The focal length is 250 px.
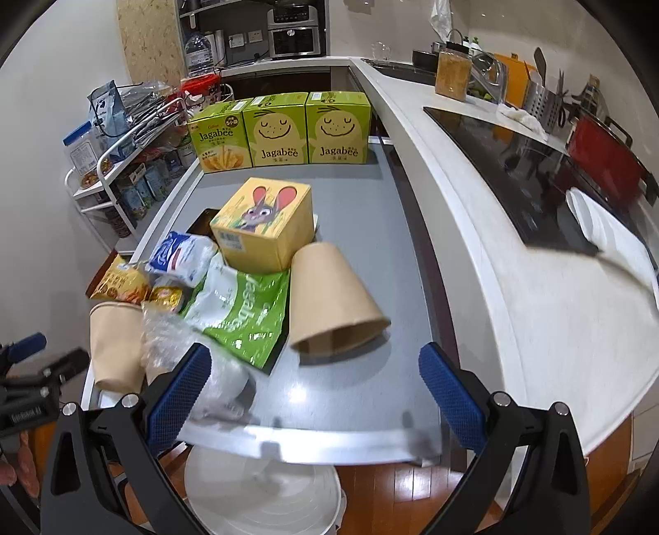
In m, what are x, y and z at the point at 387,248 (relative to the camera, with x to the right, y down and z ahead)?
(0.084, -0.034, 0.295)

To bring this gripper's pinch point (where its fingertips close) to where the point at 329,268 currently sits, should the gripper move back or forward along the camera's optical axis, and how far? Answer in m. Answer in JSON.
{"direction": "forward", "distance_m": 0.087}

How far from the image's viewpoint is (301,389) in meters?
0.20

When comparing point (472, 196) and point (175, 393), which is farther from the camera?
point (472, 196)

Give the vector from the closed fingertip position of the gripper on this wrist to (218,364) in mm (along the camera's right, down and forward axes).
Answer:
(-77, 31, 47)

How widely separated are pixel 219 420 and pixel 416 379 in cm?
18.0

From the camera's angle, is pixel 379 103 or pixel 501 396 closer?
pixel 501 396

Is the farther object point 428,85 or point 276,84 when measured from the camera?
point 276,84

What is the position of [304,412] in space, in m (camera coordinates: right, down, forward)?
(-0.011, 0.115, 0.193)

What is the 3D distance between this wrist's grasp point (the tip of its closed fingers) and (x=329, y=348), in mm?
101

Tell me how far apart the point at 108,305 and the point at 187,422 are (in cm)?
14.7

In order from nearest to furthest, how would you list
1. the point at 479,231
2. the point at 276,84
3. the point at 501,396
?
the point at 501,396, the point at 479,231, the point at 276,84

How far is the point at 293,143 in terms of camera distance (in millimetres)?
383

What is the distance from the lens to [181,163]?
2.742ft

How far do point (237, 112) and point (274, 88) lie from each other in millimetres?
1071

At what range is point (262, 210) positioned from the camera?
23.0cm

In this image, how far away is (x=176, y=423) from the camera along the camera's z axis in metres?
0.07

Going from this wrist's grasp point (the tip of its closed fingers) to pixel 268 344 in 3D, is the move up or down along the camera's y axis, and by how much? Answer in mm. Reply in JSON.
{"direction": "down", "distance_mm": 23}

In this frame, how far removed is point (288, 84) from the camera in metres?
1.06

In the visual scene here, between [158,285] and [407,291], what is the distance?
11.08 inches

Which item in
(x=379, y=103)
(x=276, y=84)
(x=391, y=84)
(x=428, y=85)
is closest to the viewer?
(x=379, y=103)

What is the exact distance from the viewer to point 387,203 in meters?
0.34

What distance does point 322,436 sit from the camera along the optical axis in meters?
0.18

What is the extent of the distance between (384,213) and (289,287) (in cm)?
18.0

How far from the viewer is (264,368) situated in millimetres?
217

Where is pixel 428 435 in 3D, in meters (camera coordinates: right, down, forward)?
(0.094, 0.133, 0.168)

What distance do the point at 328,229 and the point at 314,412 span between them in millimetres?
218
